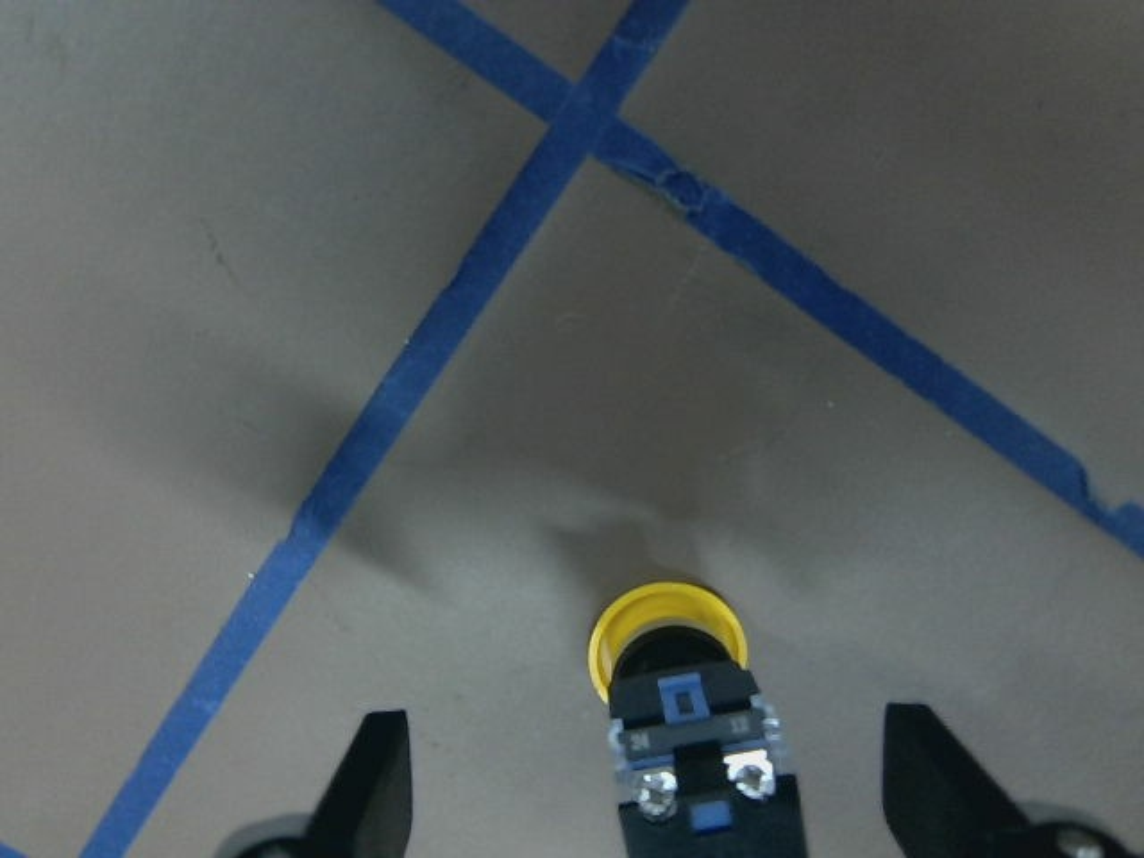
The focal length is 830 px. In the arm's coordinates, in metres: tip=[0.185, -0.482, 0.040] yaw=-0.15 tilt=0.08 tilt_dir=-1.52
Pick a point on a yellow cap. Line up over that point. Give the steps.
Yellow cap: pixel (665, 603)
Spot straight below the gripper: (641, 729)
Offset right in the picture ≈ 0.010 m
Offset up in the picture ≈ 0.009 m
Picture right, in the arm's axes = (cos(yaw), sin(yaw)) = (cos(-0.15), sin(-0.15)) = (0.989, -0.149)
Picture up, in the arm's axes = (-sin(yaw), cos(yaw)) = (0.149, 0.989)
Move = offset right × picture right + offset up × picture up = 0.010 × (0.989, -0.149) + 0.009 × (0.149, 0.989) = (0.011, 0.007) m
New position = tip + move = (0.185, -0.482) + (0.011, 0.007) = (0.196, -0.475) m
Distance to move = √(0.011² + 0.007²) = 0.013 m
Lined up before the move (within 0.02 m)? 0.013 < 0.02, so yes
